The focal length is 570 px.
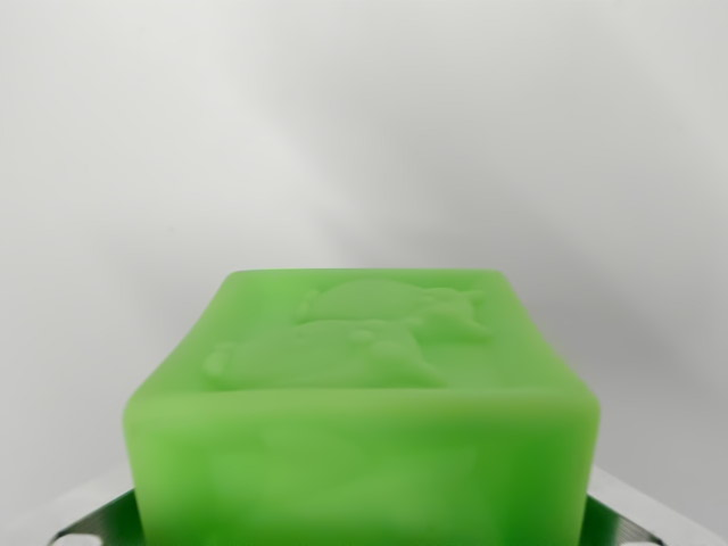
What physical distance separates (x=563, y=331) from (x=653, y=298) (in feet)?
0.106

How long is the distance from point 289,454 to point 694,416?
0.640 feet

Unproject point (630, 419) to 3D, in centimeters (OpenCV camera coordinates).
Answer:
(9.5, 5.3, 21.4)

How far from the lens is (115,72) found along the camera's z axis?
179mm

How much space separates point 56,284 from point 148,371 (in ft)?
0.140

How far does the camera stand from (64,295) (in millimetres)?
199

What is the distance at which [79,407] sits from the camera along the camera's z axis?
0.211m

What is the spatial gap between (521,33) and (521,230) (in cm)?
6.1

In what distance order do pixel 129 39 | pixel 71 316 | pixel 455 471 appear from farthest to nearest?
pixel 71 316 → pixel 129 39 → pixel 455 471

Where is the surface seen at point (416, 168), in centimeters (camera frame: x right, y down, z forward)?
(1.4, -3.5, 18.8)

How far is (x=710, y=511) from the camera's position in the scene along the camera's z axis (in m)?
0.225

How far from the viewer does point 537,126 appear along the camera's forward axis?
0.185 metres

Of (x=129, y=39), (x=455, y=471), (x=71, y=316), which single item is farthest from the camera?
(x=71, y=316)

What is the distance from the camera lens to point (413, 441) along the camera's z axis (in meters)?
0.069

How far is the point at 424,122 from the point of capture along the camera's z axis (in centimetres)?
18.4

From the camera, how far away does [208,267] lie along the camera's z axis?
0.647ft

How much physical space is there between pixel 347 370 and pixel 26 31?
168mm

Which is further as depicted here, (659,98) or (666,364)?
(666,364)

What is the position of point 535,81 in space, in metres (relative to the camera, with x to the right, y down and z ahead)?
(0.051, -0.060, 0.181)

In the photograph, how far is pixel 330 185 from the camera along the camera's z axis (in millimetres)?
190

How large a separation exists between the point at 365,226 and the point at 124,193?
8.0cm

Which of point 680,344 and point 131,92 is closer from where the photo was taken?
point 131,92
